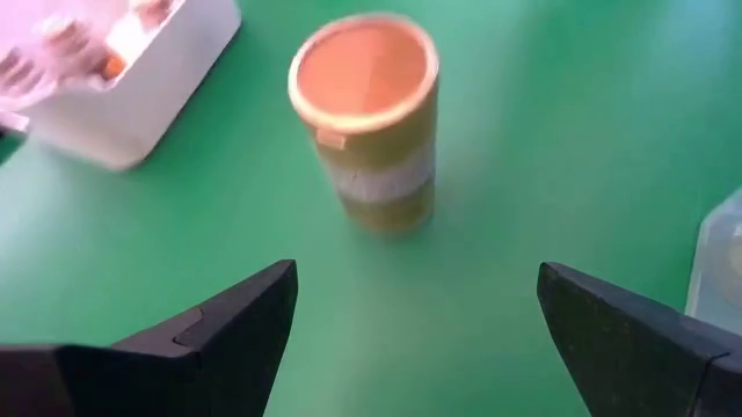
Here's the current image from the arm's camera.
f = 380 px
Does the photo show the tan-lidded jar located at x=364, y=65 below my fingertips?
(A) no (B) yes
A
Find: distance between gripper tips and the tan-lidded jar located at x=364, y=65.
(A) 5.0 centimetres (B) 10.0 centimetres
B
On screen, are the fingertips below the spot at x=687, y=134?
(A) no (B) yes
B
